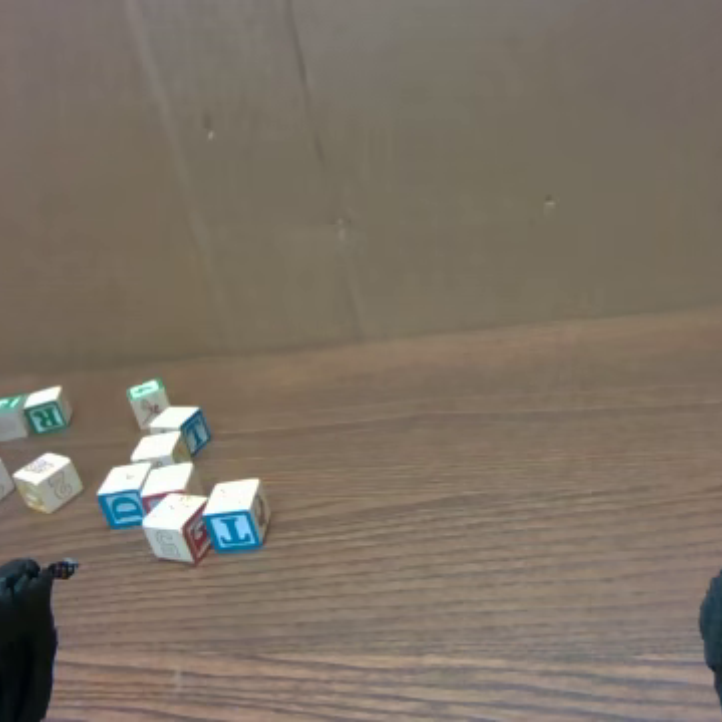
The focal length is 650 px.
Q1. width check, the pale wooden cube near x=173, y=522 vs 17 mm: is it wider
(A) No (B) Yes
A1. B

